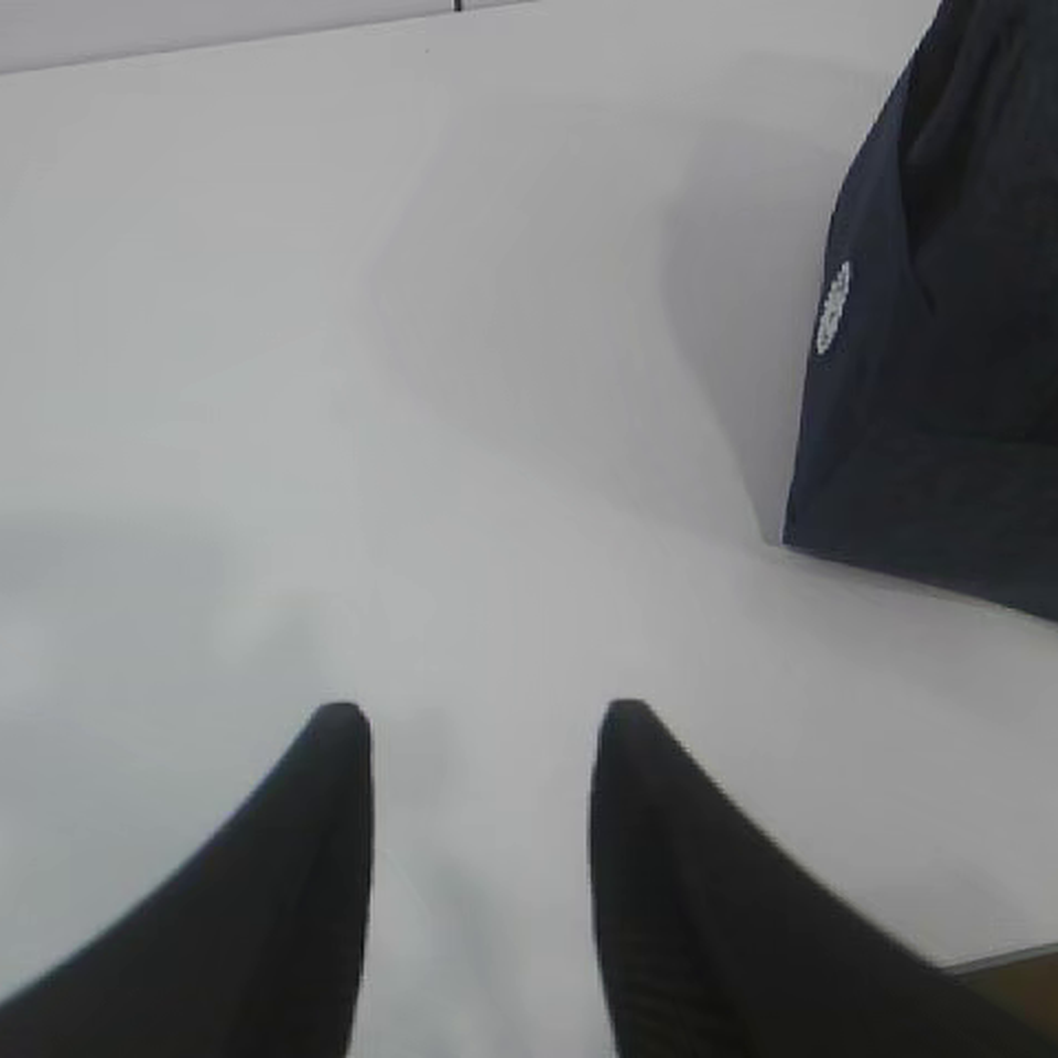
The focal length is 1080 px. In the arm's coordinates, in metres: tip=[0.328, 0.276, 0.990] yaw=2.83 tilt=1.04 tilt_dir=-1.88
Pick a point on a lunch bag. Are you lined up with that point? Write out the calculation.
Lunch bag: pixel (990, 331)
Spot straight below the gripper: below the picture
Offset right in the picture ≈ 0.147 m
Offset up in the picture ≈ 0.181 m
Picture right, in the arm's axes = (cos(yaw), sin(yaw)) = (cos(2.83), sin(2.83)) = (-0.952, 0.307)
Picture up, in the arm's axes = (-sin(yaw), cos(yaw)) = (-0.307, -0.952)
Move = offset right × picture right + offset up × picture up = 0.147 × (-0.952, 0.307) + 0.181 × (-0.307, -0.952) = (-0.196, -0.127) m
Target = tip + move = (0.328, 0.276) + (-0.196, -0.127) = (0.132, 0.149) m
Length of the move = √((-0.196)² + (-0.127)²) = 0.234 m
Lined up (within 0.02 m)? 0.234 ≥ 0.02, so no
